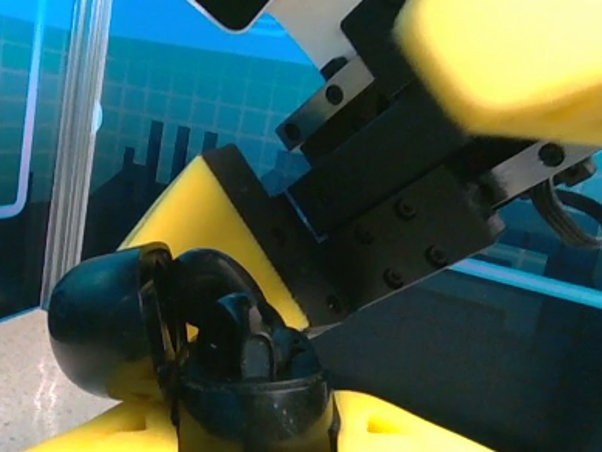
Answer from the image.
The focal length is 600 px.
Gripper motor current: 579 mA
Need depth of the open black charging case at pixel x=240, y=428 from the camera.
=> The open black charging case at pixel x=240, y=428 sits about 72 millimetres away.
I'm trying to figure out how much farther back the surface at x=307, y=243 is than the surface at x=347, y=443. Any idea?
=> The surface at x=307, y=243 sits 106 millimetres further back.
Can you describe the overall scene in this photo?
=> A shiny black object with a rounded, open lid sits at the yellow fingers near the bottom of the view. Behind it is another piece of robotic hardware, with black blocks, metal brackets and yellow pads. The background has a blue patterned surface, a clear panel edge on the left and a pale speckled surface at the lower left.
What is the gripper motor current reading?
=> 579 mA
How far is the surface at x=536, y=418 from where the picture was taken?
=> I'd estimate 713 millimetres.
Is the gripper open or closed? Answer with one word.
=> Closed
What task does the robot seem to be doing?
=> It seems to be handling a small black case with its lid open, with a second gripper close by.
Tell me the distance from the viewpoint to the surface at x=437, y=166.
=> 158 millimetres from the camera.
